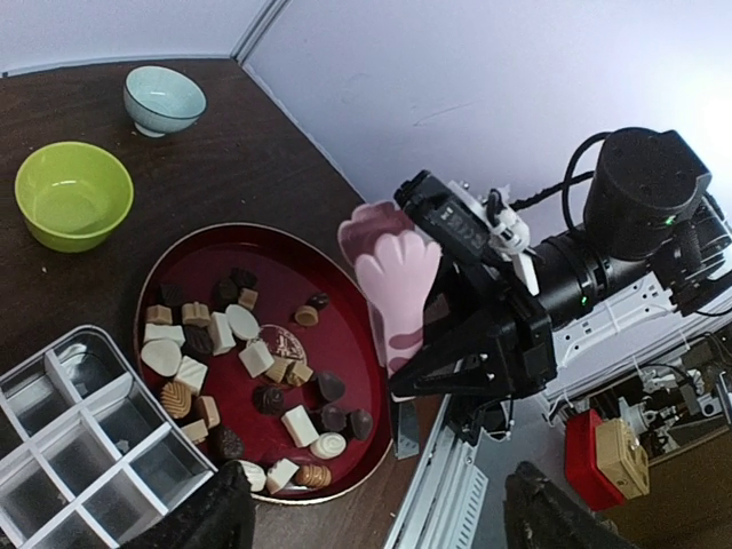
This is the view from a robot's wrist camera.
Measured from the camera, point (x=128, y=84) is 35 cm away.
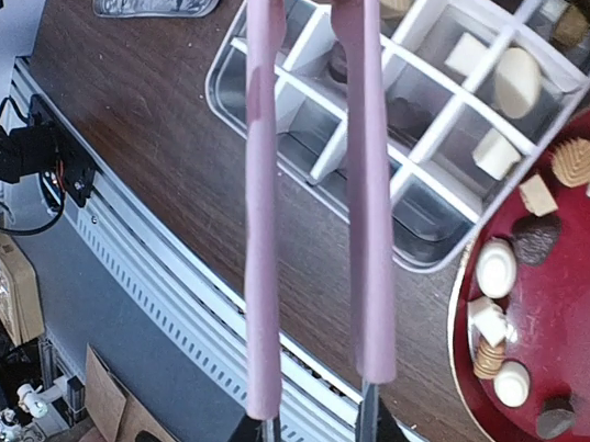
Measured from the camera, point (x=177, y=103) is 31 cm away.
